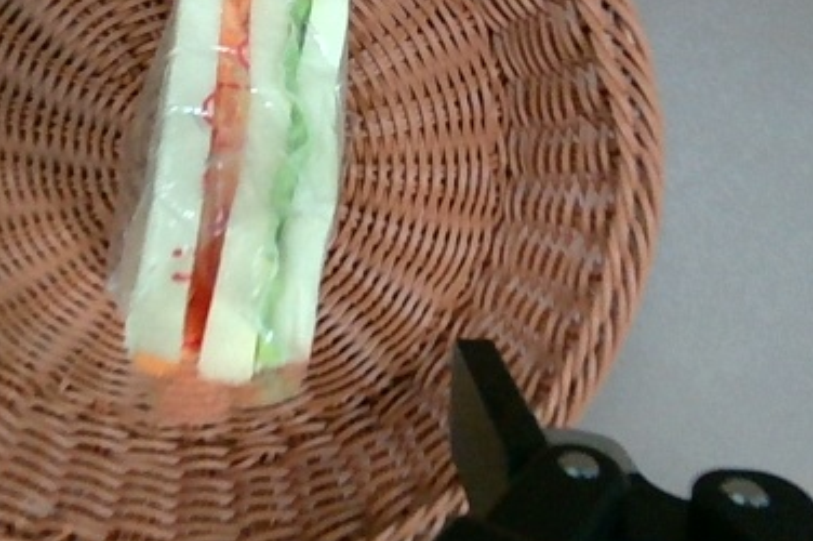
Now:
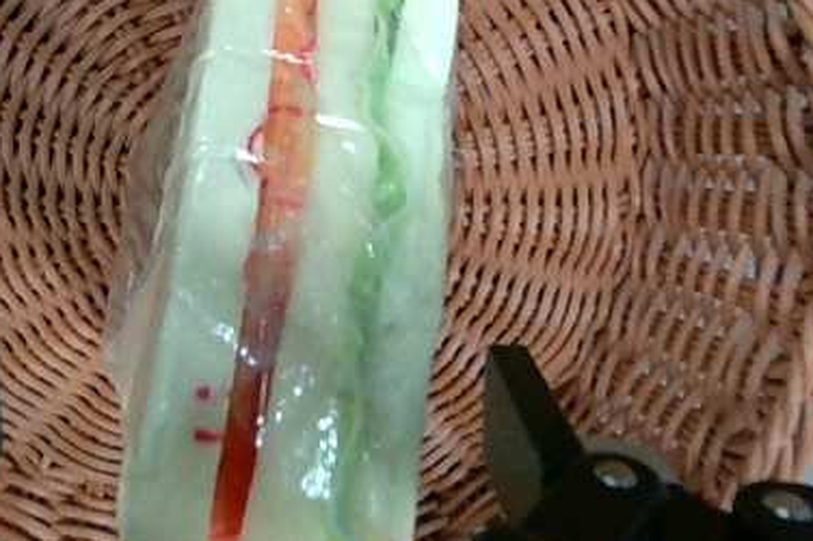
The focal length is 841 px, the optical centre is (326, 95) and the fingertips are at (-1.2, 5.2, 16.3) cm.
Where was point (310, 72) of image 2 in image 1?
[245, 60]
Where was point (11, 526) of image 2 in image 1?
[40, 435]
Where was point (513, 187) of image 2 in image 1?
[408, 150]
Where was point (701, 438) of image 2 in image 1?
[551, 327]
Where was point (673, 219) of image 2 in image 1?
[529, 170]
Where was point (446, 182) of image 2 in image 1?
[338, 129]
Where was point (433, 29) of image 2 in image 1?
[330, 30]
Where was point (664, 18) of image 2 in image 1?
[509, 20]
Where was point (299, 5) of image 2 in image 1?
[237, 16]
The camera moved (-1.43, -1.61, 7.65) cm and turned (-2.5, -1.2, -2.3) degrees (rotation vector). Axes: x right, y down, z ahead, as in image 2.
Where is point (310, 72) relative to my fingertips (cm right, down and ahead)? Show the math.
Same point in image 1: (245, 60)
Lens distortion: small
Without the rotation = (245, 60) rotated by (2.5, 1.2, 2.3) degrees = (265, 20)
Parallax in y = 20 - 72 = -52 px
Pixels from centre = 20 - 95 = -75 px
Depth = (focal length * move down - pixels from centre * move ahead) / parallax = (841 * (-1.61) - (-75) * 7.65) / (-52) = (-1354.01 - (-573.75)) / (-52) = -780.26 / (-52) = 15.0 cm
Right of the camera = (x - centre x) * depth / focal length = (310 - 326) * 15.0 / 841 = -0.3 cm
Down from the camera = (y - centre y) * depth / focal length = (72 - 95) * 15.0 / 841 = -0.4 cm
From the fingertips = (right, down, depth) - fingertips = (-0.3, -0.4, 15.0) - (-1.2, 5.2, 16.3) = (0.9, -5.6, -1.3) cm
Between the fingers? no
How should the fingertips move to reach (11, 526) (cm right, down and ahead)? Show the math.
Same point in image 1: (40, 435)
Lens distortion: small
Without the rotation = (40, 435) rotated by (2.5, 1.2, 2.3) degrees = (52, 380)
Parallax in y = 380 - 526 = -146 px
Pixels from centre = 380 - 95 = 285 px
Depth = (focal length * move down - pixels from centre * move ahead) / parallax = (841 * (-1.61) - 285 * 7.65) / (-146) = (-1354.01 - 2180.25) / (-146) = -3534.26 / (-146) = 24.2 cm
Right of the camera = (x - centre x) * depth / focal length = (11 - 326) * 24.2 / 841 = -9.1 cm
Down from the camera = (y - centre y) * depth / focal length = (526 - 95) * 24.2 / 841 = 12.4 cm
From the fingertips = (right, down, depth) - fingertips = (-9.1, 12.4, 24.2) - (-1.2, 5.2, 16.3) = (-7.9, 7.2, 7.9) cm
Between the fingers? no
